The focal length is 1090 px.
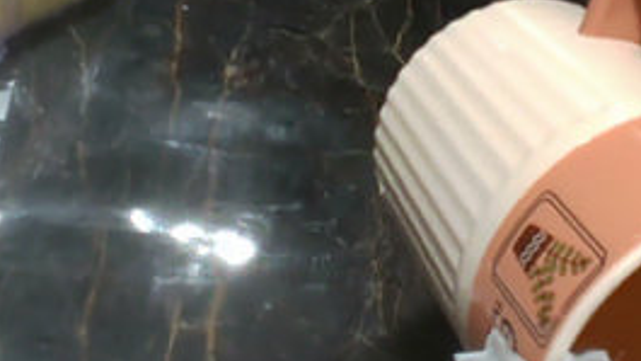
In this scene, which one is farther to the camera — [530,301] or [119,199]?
[119,199]

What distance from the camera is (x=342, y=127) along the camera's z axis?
0.462 metres

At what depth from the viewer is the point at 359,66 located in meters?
0.483

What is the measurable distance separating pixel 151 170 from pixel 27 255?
0.059m

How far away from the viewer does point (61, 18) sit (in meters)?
0.489

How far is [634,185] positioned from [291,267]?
0.252 metres

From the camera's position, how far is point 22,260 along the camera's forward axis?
0.414m

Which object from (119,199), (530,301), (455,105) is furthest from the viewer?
(119,199)

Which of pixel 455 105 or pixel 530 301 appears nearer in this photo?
pixel 530 301

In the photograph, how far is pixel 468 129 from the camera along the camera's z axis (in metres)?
0.214

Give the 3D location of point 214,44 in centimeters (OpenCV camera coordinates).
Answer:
(-4.7, -6.0, 48.5)

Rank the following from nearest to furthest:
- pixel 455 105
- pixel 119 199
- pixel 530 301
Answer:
pixel 530 301
pixel 455 105
pixel 119 199

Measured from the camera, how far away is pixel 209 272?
0.416 m

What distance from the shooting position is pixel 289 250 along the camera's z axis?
16.66 inches

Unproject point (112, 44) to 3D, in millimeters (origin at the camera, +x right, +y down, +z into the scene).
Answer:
(-91, -60, 481)

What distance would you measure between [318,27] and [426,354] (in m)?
0.168

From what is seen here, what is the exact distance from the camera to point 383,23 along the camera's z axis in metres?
0.500

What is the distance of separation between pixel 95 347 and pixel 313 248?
0.089 m

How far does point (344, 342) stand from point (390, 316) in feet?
0.068

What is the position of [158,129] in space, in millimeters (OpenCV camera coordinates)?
(-67, -21, 455)

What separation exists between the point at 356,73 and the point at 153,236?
0.120 meters

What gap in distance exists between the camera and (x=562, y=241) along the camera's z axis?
7.13 inches
